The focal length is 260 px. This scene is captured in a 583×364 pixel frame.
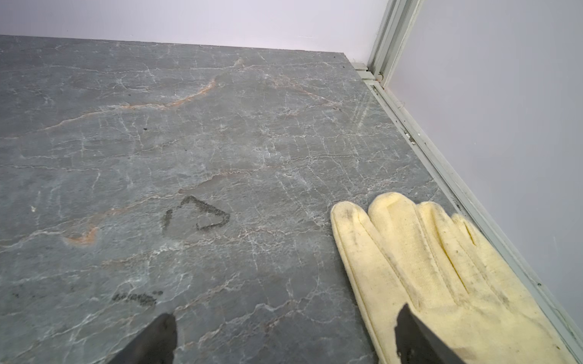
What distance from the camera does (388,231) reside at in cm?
20.3

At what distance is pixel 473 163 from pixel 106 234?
0.39 metres

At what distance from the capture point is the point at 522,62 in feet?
0.87

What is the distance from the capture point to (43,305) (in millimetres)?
148

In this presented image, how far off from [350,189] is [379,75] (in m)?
0.30

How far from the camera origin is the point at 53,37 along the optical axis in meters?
0.34

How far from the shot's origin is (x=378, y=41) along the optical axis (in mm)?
444

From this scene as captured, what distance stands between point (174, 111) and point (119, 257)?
6.35 inches

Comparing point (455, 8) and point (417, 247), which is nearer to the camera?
point (417, 247)

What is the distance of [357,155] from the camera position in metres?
0.28

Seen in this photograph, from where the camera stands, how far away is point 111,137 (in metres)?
0.24

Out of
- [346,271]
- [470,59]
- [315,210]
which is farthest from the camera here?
[470,59]

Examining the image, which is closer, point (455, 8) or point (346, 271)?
point (346, 271)

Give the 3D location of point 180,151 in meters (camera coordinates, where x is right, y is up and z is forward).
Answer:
(-0.106, 0.028, 0.242)

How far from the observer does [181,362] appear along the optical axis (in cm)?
14.1

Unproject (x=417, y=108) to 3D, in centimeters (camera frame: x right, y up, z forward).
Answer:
(19.6, 10.7, 40.5)

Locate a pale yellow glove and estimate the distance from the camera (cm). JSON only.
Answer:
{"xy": [442, 278], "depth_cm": 18.4}

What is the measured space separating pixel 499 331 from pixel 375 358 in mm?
84
